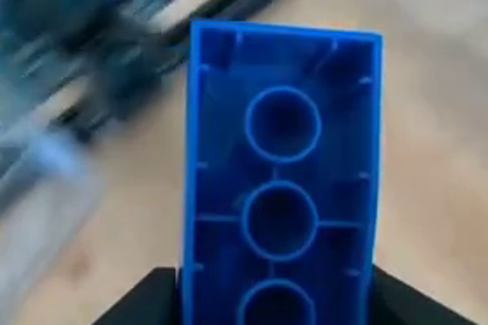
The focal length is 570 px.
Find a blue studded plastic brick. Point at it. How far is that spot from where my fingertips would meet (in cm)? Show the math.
Where the fingertips would meet: pixel (270, 289), depth ~ 10.9 cm
Blue studded plastic brick: pixel (285, 81), depth ~ 10.1 cm
Forward = object depth - fingertip depth = 10.1 - 10.9 = -0.8 cm
Right of the fingertips ~ 0.2 cm
Down from the fingertips ~ -3.8 cm
Straight-line distance = sqrt(forward**2 + right**2 + down**2) = sqrt((-0.8)**2 + 0.2**2 + (-3.8)**2) = 3.9 cm
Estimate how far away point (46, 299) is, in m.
0.541
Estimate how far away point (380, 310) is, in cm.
8.7
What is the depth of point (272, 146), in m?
0.099
